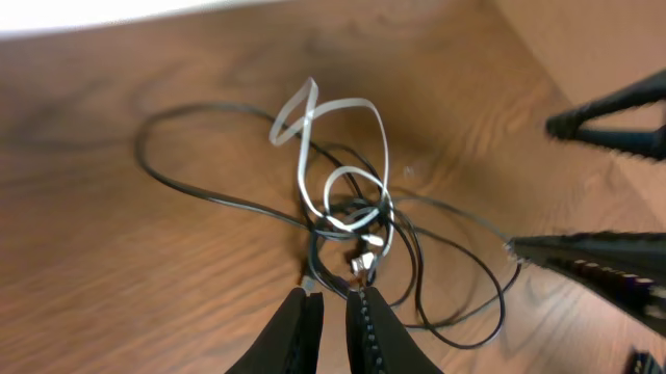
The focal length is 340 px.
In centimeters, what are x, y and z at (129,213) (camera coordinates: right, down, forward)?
(-18.4, 2.3, 30.0)

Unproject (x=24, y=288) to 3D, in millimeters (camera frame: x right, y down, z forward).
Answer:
(-233, 76, 251)

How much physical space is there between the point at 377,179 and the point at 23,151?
1.140ft

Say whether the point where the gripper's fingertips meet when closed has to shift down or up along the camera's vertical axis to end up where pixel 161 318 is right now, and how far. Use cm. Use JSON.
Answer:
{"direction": "down", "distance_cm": 7.6}

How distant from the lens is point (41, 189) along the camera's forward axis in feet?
0.911

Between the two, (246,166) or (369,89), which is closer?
(246,166)

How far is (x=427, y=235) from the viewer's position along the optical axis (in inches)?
17.15

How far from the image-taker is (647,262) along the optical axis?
13.9 cm

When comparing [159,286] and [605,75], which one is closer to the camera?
[159,286]

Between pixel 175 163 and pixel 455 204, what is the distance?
362mm

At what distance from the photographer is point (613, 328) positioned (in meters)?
0.528

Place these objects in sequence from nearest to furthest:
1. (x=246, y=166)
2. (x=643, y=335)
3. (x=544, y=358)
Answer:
(x=246, y=166), (x=544, y=358), (x=643, y=335)

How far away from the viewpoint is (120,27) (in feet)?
1.181

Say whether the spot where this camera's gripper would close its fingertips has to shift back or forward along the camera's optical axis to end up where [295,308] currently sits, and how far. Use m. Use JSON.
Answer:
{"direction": "back", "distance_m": 0.017}

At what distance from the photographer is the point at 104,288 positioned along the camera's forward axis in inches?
10.69

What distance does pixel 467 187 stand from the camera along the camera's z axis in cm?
50.1

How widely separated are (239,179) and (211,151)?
42 millimetres

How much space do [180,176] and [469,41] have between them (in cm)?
60.3

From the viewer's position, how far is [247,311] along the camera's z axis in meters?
0.311

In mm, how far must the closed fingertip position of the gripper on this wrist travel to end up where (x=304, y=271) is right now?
261

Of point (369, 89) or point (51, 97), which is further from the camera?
point (369, 89)

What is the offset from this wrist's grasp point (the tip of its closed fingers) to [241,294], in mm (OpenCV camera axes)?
(-86, 66, 219)

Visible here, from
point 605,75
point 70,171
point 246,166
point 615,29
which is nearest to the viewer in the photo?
point 70,171

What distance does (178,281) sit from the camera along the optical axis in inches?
11.67

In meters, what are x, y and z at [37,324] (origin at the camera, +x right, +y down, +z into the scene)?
(-0.219, 0.101, 0.247)

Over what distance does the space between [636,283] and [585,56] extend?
74.0 centimetres

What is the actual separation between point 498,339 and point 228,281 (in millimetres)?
342
